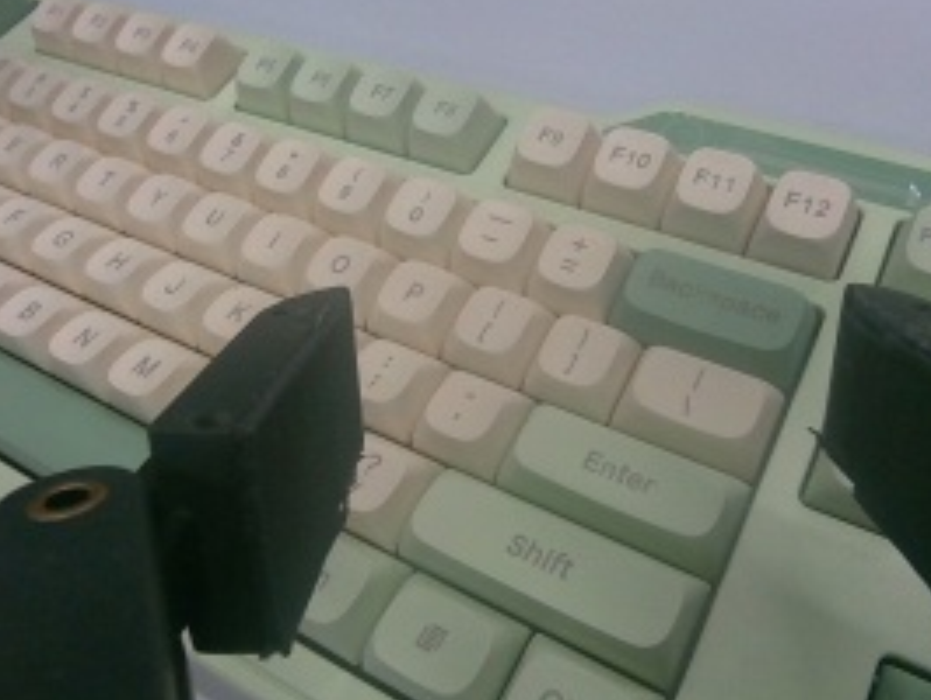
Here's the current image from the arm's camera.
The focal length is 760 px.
(1) Horizontally in the photo, is the path from the green space bar to the Shift key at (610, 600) to the right or to the left?
Solution: right
(2) Toward the Shift key, does the green space bar need to move up or down in the image?
Solution: down
(3) Is the Shift key less than 3.4 cm wide from edge to edge?
Solution: yep
